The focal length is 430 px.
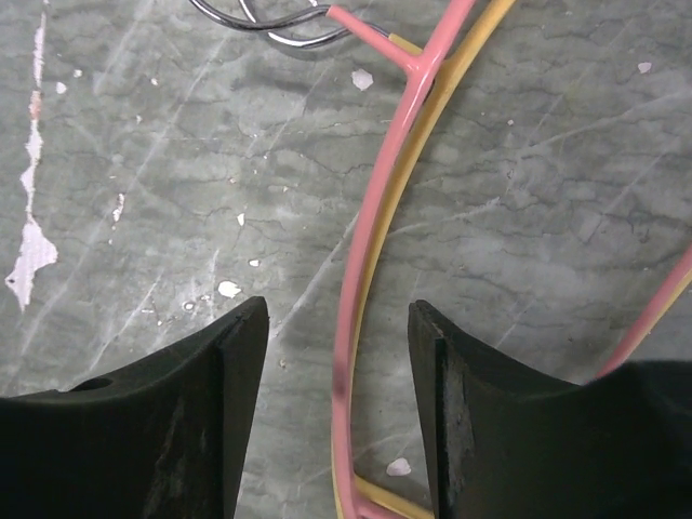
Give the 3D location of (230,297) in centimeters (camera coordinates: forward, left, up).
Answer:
(17.2, 5.0, -1.7)

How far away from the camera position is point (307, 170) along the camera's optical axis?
15.9 cm

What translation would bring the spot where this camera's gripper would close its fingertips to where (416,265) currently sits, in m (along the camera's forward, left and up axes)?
(0.016, -0.027, 0.013)

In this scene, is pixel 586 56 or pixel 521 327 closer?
pixel 586 56

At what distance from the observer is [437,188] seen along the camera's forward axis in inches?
6.23

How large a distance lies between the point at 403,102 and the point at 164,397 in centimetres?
10.9

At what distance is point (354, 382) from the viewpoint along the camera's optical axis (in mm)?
177

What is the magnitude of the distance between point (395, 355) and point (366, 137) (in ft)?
0.284

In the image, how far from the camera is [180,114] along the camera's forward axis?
0.514ft

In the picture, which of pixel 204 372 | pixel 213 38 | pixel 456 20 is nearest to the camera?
pixel 204 372

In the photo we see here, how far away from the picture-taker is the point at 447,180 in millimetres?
157

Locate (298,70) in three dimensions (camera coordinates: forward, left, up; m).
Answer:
(0.152, 0.020, 0.066)

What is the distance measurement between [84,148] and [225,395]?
11.9cm

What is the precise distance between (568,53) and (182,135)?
142 mm

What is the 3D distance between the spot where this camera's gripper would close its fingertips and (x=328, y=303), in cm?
2.2

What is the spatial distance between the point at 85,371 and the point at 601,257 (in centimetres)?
21.7

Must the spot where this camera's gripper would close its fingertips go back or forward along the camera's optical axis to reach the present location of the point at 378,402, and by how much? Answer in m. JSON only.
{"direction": "forward", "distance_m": 0.029}

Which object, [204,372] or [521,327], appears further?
[521,327]

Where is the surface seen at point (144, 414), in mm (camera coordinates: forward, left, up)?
(64, 32, -24)

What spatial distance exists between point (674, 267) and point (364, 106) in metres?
0.132

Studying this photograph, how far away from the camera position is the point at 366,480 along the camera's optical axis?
186 mm

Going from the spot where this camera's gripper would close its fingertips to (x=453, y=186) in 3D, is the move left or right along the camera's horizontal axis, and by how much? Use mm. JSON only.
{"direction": "right", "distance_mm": 40}

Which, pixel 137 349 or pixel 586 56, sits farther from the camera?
pixel 137 349

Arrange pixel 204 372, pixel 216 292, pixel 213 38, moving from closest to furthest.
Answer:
1. pixel 204 372
2. pixel 213 38
3. pixel 216 292

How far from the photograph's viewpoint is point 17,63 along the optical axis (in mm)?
155

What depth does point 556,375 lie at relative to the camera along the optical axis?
17.2 centimetres

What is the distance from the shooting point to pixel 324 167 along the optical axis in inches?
6.24
